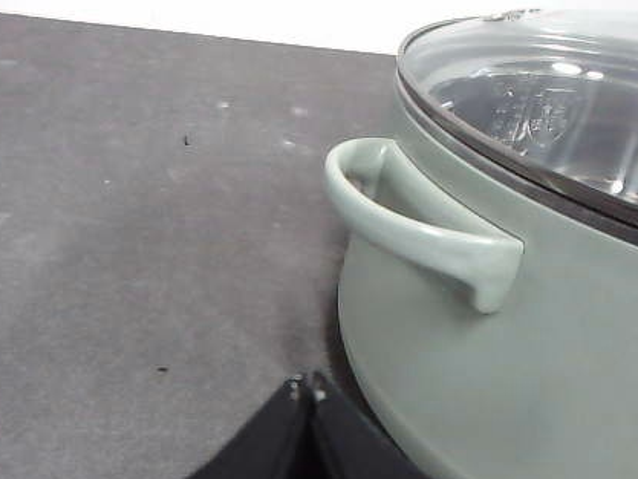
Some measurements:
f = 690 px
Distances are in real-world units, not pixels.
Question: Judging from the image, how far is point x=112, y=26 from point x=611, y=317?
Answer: 66 cm.

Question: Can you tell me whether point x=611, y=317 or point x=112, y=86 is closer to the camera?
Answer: Point x=611, y=317.

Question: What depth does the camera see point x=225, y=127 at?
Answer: 54 cm.

